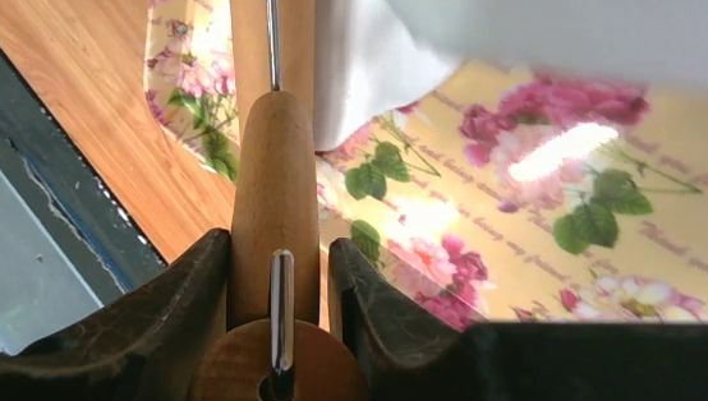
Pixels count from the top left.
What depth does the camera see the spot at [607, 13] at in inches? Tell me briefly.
I'd say 6.5 in.
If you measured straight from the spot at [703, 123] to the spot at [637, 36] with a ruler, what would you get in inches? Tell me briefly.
Somewhere around 1.2 in.
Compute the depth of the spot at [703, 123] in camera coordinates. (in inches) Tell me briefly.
Looks like 6.5 in.
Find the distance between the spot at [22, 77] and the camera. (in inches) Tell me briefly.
It's about 14.6 in away.
